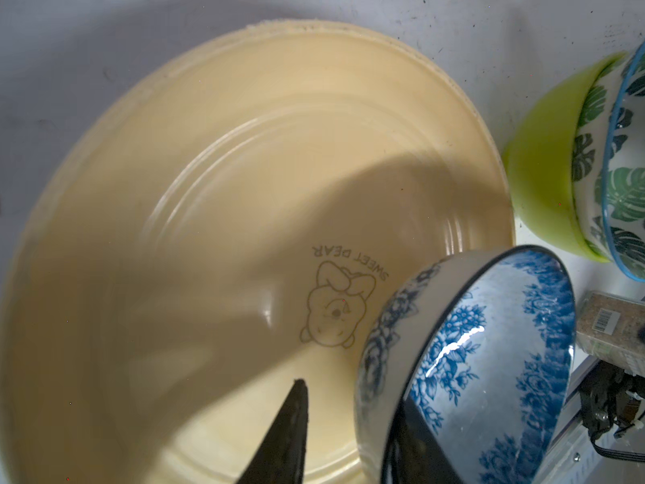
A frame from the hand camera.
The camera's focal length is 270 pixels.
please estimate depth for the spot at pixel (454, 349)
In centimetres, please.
15.2 cm
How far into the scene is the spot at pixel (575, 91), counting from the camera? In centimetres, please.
13.0 cm
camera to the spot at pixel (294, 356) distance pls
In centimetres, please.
12.2 cm
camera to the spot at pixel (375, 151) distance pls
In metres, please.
0.117 m
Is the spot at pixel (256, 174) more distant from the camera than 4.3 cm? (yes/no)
yes
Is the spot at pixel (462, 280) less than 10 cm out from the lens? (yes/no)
yes
